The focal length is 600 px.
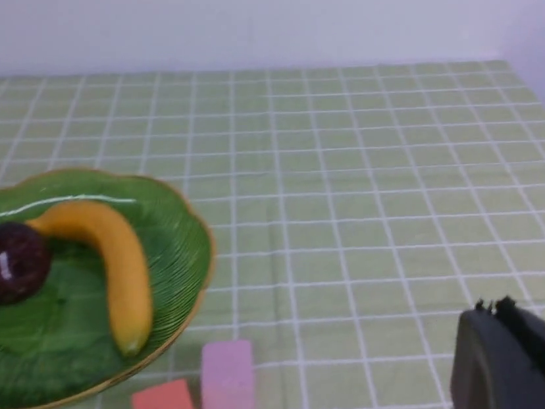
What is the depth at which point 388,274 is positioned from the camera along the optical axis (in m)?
0.507

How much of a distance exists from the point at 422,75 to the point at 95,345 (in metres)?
0.538

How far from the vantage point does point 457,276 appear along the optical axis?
1.663ft

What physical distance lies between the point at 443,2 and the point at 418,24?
0.125 feet

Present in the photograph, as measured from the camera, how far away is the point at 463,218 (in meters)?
0.564

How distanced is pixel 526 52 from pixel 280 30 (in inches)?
12.86

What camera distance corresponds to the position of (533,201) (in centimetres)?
58.1

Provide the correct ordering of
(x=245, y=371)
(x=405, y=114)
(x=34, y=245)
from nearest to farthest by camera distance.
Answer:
(x=245, y=371)
(x=34, y=245)
(x=405, y=114)

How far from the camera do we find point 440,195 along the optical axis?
0.588 meters

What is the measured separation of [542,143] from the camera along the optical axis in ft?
2.150

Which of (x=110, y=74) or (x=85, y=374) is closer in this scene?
(x=85, y=374)

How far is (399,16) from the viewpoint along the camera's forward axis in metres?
0.759

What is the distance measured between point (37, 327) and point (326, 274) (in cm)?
23.7

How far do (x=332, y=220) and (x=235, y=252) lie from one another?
0.099m

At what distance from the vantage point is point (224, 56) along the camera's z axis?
2.551 ft

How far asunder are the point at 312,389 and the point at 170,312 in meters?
0.120

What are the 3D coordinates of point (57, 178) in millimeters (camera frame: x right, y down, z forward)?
(-195, -23, 539)

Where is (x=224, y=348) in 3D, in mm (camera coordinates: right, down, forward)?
(-33, 98, 404)

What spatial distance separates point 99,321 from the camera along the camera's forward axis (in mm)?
465

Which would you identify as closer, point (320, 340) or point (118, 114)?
point (320, 340)

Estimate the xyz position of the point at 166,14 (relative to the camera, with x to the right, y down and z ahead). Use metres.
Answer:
(-0.131, -0.234, 0.736)

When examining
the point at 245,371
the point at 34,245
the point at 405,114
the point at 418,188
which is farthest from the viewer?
the point at 405,114

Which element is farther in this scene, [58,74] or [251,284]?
[58,74]
